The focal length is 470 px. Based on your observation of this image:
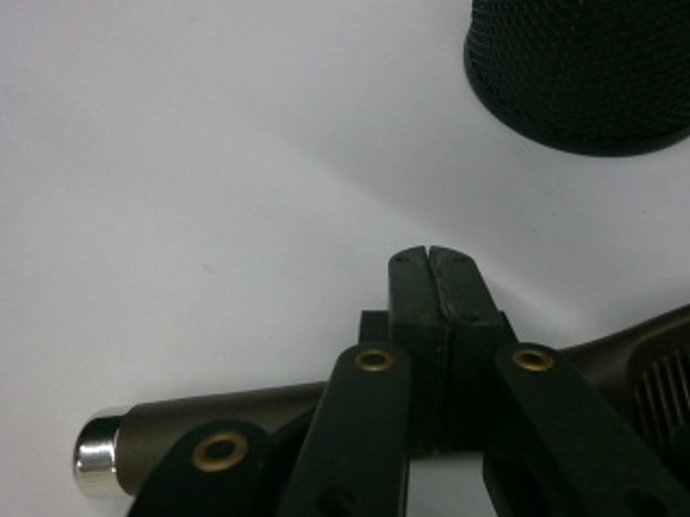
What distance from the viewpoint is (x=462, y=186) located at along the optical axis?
0.135m

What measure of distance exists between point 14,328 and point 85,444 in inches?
2.56

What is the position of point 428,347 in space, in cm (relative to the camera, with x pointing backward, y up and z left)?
(-7.4, -1.4, -1.3)

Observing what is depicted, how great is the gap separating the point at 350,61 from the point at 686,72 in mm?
103

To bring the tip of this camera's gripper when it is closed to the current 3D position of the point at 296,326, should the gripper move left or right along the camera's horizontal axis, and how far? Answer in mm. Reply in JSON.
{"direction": "left", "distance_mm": 31}

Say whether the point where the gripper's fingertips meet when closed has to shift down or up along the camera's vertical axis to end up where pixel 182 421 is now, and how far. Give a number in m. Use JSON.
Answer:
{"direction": "down", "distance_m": 0.023}

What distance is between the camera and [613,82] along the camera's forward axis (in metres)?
0.113

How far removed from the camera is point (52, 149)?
165 mm

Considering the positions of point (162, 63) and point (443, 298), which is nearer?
point (443, 298)

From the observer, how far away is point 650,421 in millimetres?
76

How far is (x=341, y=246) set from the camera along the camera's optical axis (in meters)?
0.132

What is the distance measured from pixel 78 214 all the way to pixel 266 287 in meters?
0.067

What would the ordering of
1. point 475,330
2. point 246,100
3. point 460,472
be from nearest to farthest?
point 475,330
point 460,472
point 246,100

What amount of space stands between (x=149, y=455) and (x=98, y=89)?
14.2 centimetres

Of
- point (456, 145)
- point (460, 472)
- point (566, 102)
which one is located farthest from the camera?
point (456, 145)

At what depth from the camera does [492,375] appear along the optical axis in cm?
6.7

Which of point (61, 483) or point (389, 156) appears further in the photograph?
point (389, 156)

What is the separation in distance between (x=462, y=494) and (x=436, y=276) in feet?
0.165

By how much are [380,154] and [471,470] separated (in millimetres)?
92

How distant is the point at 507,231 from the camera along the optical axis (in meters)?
0.127

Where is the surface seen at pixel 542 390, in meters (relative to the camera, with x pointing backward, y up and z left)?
(-0.060, -0.017, -0.026)

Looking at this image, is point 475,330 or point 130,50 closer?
point 475,330

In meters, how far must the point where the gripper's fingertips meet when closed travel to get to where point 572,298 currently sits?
0.040

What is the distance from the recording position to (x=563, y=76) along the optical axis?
0.117 metres

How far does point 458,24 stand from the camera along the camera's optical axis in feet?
0.546

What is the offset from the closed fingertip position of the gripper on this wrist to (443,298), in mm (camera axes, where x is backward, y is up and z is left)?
(31, -1, 2)

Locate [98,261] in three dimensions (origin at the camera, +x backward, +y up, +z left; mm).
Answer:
(-142, -1, 71)
